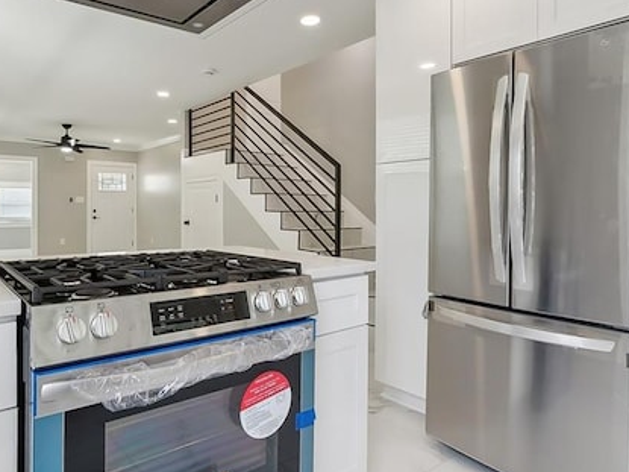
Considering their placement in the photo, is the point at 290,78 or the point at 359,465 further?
the point at 290,78

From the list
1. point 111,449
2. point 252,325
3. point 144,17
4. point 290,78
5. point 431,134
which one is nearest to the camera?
point 111,449

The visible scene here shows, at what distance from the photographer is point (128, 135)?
800 cm

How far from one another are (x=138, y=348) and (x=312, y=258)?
3.11ft

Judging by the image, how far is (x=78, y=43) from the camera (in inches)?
134

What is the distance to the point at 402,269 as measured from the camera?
259 cm

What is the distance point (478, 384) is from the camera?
210 centimetres

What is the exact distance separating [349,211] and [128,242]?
6.21 metres

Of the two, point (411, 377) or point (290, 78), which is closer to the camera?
point (411, 377)

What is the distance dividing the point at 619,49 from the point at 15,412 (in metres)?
2.14

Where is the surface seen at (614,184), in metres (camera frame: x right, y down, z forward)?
(1.02, -0.18, 1.73)

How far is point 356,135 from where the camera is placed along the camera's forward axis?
536cm

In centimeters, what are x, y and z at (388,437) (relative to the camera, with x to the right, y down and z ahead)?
(36, 102, 240)

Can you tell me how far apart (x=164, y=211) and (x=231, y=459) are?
7.89 metres

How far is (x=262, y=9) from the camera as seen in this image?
3.05 metres

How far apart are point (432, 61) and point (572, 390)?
1628mm

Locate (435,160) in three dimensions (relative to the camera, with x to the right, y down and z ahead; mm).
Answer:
(565, -367, 2248)

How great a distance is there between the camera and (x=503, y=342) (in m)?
2.00

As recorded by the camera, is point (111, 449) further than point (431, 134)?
No

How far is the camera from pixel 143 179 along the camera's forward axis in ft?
30.7

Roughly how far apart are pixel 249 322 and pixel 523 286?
1206mm

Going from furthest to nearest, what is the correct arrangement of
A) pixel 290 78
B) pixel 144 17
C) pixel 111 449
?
pixel 290 78, pixel 144 17, pixel 111 449

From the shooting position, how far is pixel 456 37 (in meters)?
2.33
